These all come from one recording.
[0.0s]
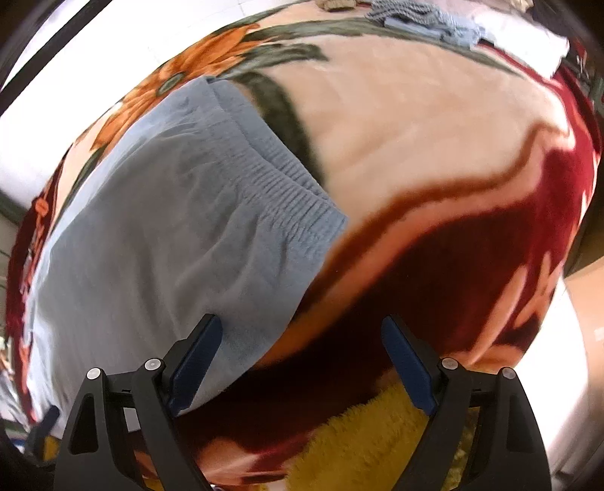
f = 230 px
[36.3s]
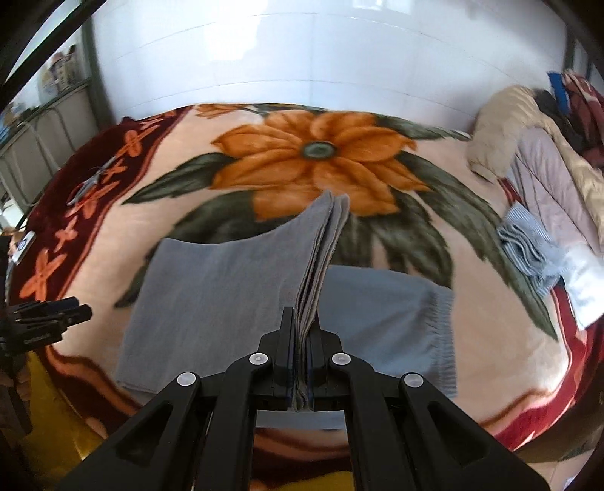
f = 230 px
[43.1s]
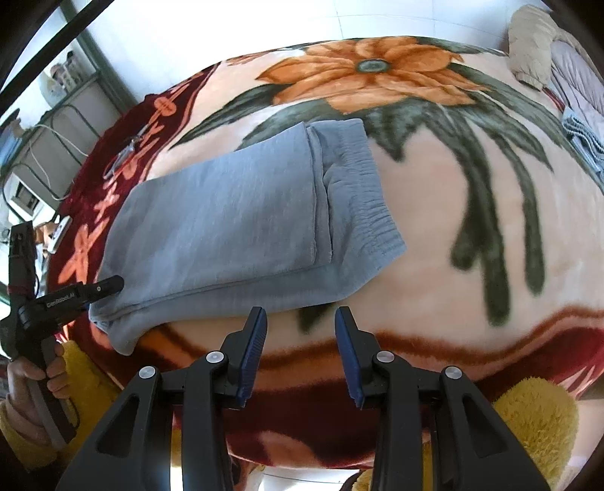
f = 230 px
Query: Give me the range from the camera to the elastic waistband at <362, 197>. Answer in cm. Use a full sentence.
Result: From where the picture was taken, the elastic waistband at <362, 197> is about 15.9 cm away.
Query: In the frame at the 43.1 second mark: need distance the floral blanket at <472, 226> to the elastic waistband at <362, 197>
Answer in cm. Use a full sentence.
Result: In the real scene, the floral blanket at <472, 226> and the elastic waistband at <362, 197> are separated by 10.0 cm, point to point.
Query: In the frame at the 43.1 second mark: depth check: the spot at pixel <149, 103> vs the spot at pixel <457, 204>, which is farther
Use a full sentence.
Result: Of the spot at pixel <149, 103> and the spot at pixel <457, 204>, the one sitting further away is the spot at pixel <149, 103>.
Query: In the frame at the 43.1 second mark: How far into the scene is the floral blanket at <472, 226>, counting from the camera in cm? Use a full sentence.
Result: The floral blanket at <472, 226> lies at roughly 15.5 cm from the camera.
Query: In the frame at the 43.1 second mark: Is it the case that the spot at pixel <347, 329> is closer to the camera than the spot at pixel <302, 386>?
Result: yes
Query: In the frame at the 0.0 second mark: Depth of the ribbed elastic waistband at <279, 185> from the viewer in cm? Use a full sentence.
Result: From the lens, the ribbed elastic waistband at <279, 185> is about 12.4 cm away.
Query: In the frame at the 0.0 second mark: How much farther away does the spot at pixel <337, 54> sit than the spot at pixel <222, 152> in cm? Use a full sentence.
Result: Compared with the spot at pixel <222, 152>, the spot at pixel <337, 54> is farther from the lens by 3.8 cm.
